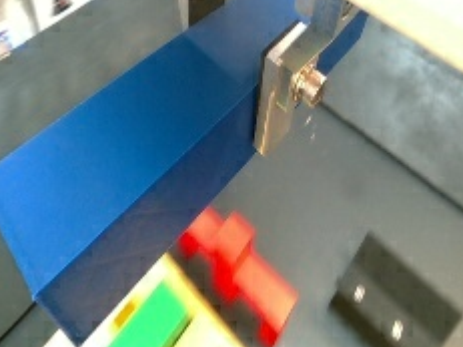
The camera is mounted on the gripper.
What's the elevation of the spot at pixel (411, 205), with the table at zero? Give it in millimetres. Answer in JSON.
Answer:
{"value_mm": 0}
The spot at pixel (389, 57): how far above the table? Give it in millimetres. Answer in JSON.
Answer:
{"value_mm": 78}
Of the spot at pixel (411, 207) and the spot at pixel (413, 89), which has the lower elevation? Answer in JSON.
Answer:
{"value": "spot at pixel (411, 207)"}
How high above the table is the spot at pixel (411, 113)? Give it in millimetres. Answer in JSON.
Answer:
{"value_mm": 47}
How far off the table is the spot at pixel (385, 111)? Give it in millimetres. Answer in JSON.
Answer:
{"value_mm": 33}
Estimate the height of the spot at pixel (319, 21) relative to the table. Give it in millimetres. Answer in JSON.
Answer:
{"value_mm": 330}
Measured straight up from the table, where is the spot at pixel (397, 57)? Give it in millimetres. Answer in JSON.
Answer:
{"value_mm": 83}
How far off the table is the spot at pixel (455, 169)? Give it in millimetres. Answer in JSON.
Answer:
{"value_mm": 28}
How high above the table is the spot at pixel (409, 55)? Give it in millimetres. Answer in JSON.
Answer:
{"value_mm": 90}
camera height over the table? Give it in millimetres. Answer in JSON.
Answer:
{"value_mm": 397}
